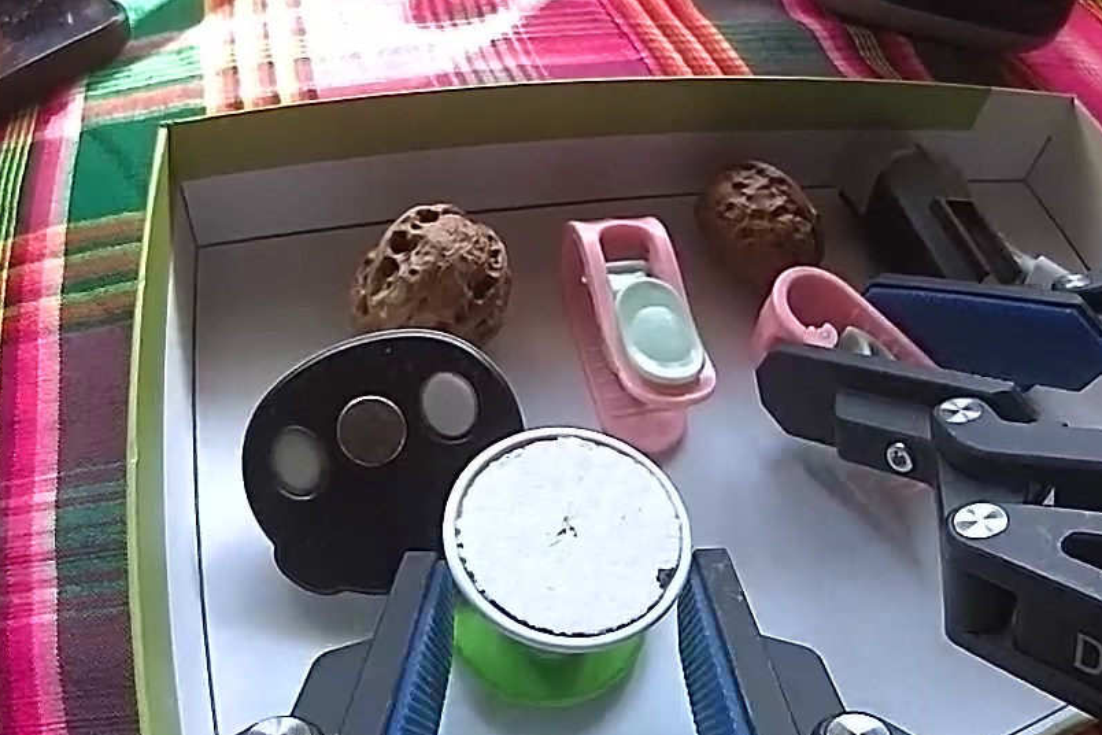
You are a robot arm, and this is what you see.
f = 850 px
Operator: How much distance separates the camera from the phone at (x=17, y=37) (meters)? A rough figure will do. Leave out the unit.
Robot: 0.20
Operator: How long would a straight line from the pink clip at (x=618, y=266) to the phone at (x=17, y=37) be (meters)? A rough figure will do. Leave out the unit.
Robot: 0.19
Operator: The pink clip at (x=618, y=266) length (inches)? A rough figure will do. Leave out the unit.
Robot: 2
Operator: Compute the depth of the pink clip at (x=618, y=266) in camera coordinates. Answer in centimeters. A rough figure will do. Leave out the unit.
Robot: 16
